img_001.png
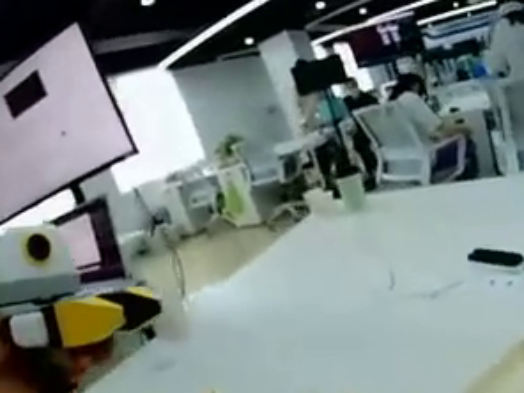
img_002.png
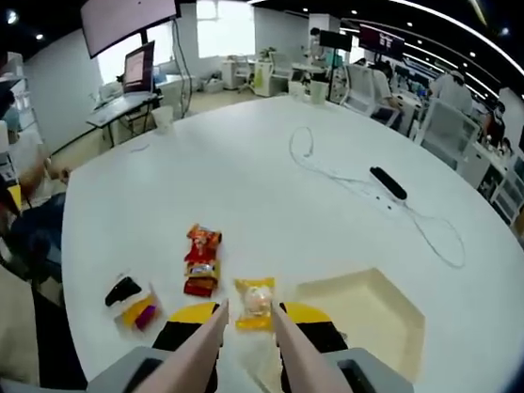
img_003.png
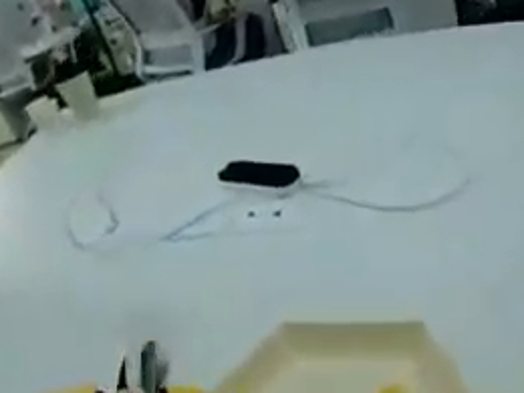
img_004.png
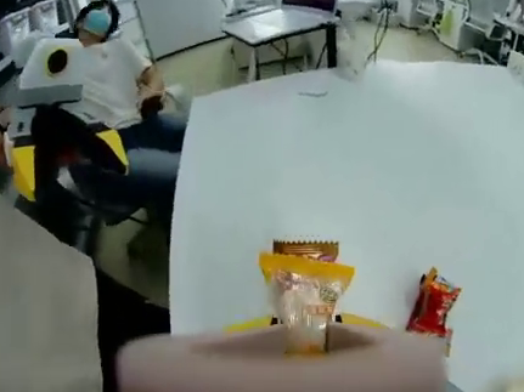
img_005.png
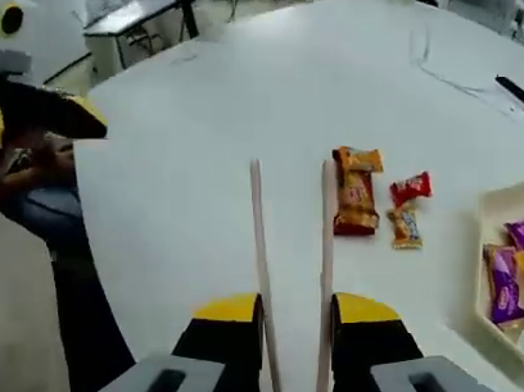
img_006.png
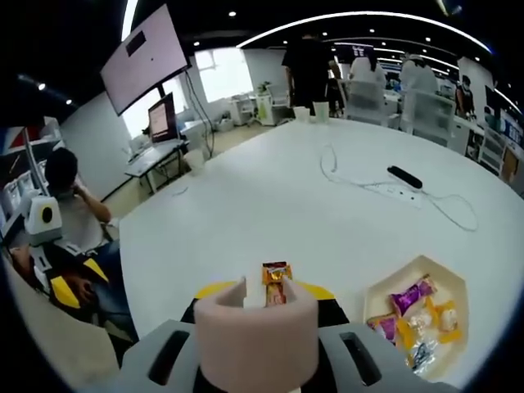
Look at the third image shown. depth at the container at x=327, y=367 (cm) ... 32.0
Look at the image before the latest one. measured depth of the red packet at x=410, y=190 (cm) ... 22.9
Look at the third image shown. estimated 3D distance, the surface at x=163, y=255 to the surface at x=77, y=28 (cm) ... 374.7
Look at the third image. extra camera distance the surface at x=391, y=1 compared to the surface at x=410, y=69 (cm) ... 82.6
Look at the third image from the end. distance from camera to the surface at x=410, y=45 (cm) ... 251.8
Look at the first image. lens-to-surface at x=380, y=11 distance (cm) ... 545.7
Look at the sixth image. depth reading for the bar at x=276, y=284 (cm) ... 21.2
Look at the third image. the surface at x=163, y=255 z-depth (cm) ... 48.8
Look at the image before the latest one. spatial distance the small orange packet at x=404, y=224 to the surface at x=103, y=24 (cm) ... 91.5
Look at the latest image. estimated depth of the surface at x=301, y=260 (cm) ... 26.4
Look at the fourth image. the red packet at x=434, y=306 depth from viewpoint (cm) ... 16.2
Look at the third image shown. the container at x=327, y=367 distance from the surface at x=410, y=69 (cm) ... 60.1
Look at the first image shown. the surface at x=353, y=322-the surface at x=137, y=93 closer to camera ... surface at x=353, y=322
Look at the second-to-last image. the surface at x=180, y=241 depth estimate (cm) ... 25.4
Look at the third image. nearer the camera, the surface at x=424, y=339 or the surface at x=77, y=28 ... surface at x=424, y=339
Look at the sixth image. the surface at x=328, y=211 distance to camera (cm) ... 33.7
